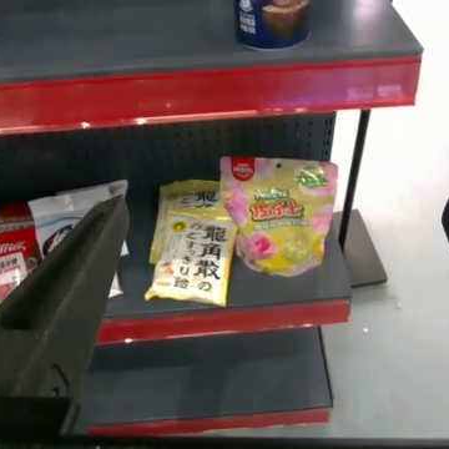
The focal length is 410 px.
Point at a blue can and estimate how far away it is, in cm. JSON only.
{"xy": [271, 19], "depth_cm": 32.4}
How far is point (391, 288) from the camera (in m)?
1.280
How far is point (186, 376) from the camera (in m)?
1.007
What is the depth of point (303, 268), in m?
0.699
